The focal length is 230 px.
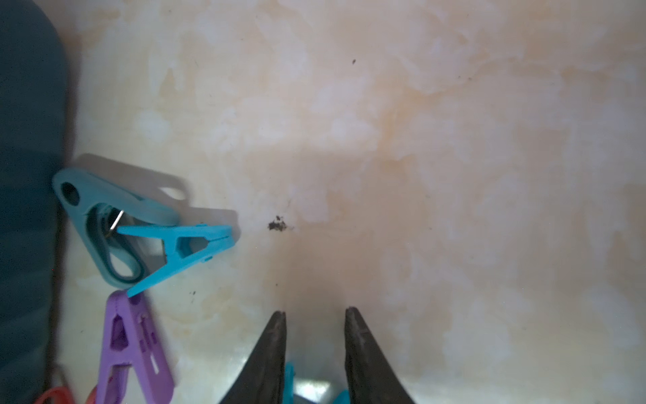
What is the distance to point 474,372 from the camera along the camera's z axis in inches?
3.72

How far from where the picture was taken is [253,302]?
10.2 cm

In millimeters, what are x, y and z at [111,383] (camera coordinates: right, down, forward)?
(-88, 75, 97)

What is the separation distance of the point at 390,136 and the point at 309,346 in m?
0.094

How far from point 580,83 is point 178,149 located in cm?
18.4

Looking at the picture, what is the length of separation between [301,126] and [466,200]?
7.9cm

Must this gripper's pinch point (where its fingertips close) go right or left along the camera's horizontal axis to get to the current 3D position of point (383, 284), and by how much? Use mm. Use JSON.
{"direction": "right", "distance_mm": 28}

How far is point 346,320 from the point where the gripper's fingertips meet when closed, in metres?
0.012

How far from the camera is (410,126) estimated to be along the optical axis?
102 millimetres

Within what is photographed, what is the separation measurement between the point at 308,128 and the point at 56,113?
4.53 inches

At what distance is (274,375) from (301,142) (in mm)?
84

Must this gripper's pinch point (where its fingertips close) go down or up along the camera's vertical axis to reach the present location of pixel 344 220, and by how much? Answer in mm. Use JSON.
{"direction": "up", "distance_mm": 41}

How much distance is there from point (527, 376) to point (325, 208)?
0.105 metres

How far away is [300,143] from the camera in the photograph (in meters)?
0.105

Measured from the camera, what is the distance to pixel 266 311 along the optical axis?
0.101m

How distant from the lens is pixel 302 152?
0.344ft

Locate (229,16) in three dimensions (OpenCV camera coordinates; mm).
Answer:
(-43, -83, 111)

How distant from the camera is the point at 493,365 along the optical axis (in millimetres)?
94

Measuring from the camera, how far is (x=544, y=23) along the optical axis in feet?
0.333

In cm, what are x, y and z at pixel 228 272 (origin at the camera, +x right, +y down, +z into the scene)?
(-4.1, 3.2, 10.4)

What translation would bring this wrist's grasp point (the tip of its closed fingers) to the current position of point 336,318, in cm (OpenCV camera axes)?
(0.8, -0.1, 0.4)

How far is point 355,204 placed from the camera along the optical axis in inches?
4.01
